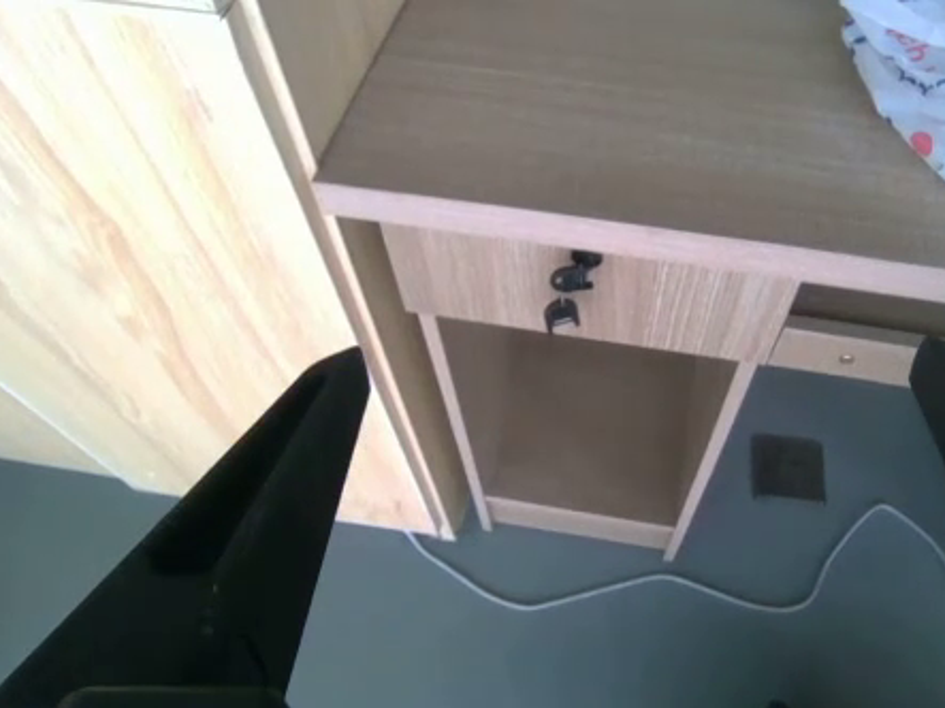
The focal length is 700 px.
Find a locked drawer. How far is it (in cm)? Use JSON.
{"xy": [660, 306], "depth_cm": 49.8}
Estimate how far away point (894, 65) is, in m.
0.450
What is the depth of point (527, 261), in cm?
47.6
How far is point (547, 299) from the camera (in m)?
0.508
